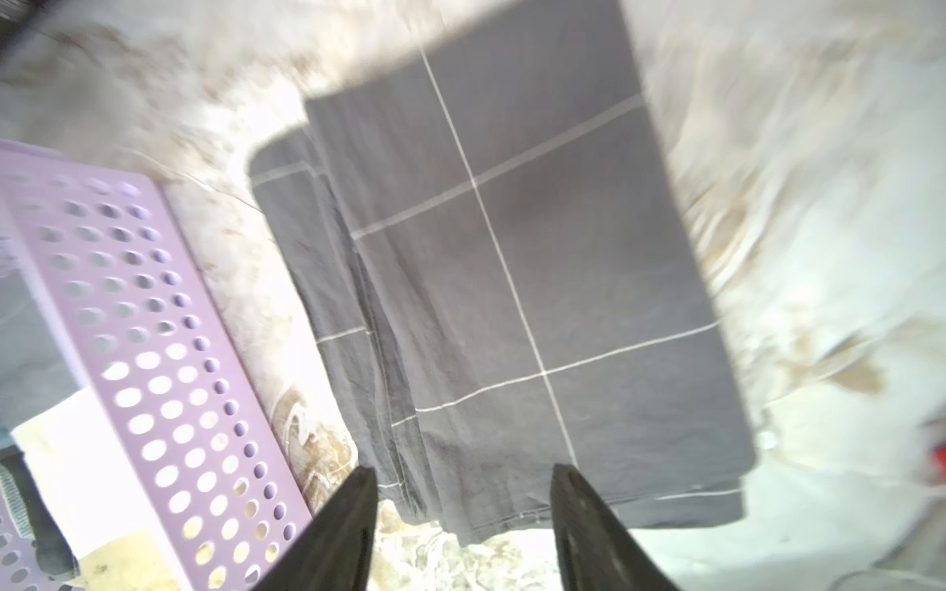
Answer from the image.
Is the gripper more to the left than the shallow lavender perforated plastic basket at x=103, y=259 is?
no

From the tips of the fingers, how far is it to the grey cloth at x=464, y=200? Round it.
0.13 metres

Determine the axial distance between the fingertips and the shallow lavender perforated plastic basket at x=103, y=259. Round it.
0.11 metres

